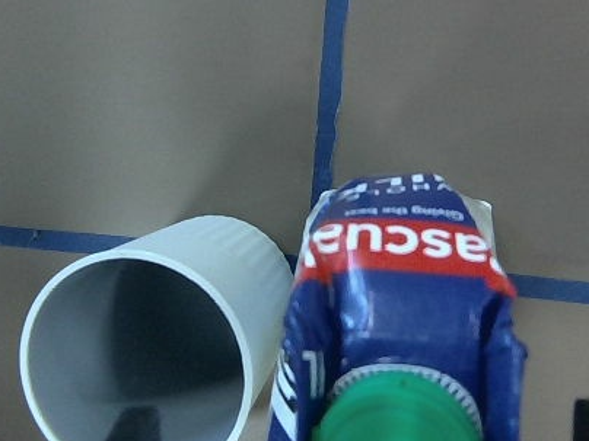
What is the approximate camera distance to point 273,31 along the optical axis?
0.976ft

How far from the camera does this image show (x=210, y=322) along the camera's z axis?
1.057 feet

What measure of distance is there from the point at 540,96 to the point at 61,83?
0.714 feet

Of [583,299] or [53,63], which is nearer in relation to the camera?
[583,299]

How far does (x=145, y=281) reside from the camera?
31.2 centimetres

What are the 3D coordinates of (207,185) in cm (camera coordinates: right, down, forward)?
(-4.0, -1.6, 31.5)

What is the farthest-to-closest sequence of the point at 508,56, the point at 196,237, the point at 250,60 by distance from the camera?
the point at 250,60, the point at 508,56, the point at 196,237

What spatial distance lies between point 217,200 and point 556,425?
182 mm

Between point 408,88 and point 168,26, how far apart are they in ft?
0.370

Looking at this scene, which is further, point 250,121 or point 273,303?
point 250,121

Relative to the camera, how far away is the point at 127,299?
0.993ft

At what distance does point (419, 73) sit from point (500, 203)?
6.6 cm

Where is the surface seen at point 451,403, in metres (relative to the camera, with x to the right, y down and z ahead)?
(0.028, 0.033, 0.122)

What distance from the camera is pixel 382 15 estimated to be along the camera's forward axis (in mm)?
288

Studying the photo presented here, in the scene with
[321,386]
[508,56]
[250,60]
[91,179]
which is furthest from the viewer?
[91,179]

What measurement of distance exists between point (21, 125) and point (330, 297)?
24.3 cm

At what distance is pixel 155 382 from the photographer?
297mm

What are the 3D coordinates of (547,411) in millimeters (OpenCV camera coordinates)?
(112, 84, 303)

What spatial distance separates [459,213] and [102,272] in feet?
0.524

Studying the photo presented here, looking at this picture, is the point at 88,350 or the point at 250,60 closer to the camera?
the point at 88,350

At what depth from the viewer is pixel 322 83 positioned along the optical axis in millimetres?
298

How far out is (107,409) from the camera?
0.267 m

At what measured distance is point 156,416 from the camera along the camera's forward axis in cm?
14.7
